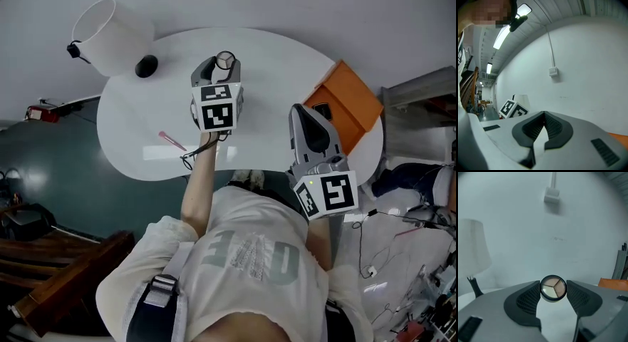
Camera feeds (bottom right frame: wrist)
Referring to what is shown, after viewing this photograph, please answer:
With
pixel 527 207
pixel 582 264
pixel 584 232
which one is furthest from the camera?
pixel 582 264

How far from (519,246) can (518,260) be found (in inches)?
3.11

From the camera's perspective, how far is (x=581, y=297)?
0.056 metres

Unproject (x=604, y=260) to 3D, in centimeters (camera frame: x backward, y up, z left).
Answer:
(-43.3, -5.1, -61.8)

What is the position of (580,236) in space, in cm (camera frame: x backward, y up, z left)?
(-35.0, 14.2, -26.0)

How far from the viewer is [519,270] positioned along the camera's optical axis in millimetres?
366

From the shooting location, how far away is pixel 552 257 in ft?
1.203

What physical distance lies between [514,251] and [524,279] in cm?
18.5

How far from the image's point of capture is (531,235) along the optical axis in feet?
1.067

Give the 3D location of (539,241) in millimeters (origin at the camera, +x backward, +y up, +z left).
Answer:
(-336, 89, 21)

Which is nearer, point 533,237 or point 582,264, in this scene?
point 533,237

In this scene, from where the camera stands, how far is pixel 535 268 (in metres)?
0.372

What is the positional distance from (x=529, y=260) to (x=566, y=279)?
295mm

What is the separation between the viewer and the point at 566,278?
0.415 meters

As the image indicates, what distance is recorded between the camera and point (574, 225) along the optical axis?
328 mm

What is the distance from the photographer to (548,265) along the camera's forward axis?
1.233 feet

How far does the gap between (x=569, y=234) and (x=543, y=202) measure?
258 millimetres

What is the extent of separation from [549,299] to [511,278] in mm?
358

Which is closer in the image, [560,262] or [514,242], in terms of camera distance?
[514,242]

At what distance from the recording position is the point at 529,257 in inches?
13.90

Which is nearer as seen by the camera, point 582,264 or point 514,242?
point 514,242

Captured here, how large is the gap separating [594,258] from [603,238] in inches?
8.72

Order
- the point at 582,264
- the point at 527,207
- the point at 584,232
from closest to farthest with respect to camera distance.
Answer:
the point at 527,207
the point at 584,232
the point at 582,264
